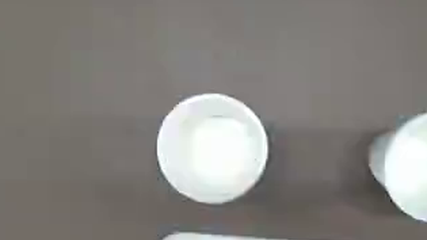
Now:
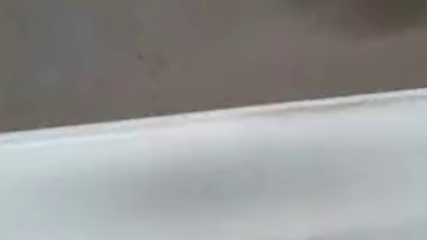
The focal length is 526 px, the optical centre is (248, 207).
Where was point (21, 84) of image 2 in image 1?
[210, 211]
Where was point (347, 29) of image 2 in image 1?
[373, 212]
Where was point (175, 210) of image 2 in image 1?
out of view
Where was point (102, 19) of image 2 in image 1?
[255, 188]
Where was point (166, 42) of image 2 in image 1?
[282, 203]
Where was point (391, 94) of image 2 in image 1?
out of view
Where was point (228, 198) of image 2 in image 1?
out of view
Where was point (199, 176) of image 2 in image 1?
out of view
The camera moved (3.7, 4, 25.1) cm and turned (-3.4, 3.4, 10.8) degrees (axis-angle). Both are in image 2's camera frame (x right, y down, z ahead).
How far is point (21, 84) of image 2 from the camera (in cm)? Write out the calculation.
Match in image 1: (210, 211)
Lens distortion: small
With the camera's turn undone = (210, 211) rotated by (3.4, -3.4, -10.8) degrees = (177, 190)
Shift in x = 177 - 21 = 156 px
Pixels from centre = 177 - 248 = -71 px
Depth = (focal length * move right - pixels from centre * move ahead) / shift = (526 * 3.7 - (-71) * 25.1) / 156 = (1946.2 - (-1782.1)) / 156 = 3728.3 / 156 = 23.9 cm
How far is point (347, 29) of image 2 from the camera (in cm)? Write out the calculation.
Match in image 1: (373, 212)
Lens distortion: small
With the camera's turn undone = (373, 212) rotated by (3.4, -3.4, -10.8) degrees = (337, 161)
Shift in y = 161 - 29 = 132 px
Pixels from centre = 161 - 207 = -46 px
Depth = (focal length * move down - pixels from centre * move ahead) / shift = (526 * 4 - (-46) * 25.1) / 132 = (2104 - (-1154.6)) / 132 = 3258.6 / 132 = 24.7 cm
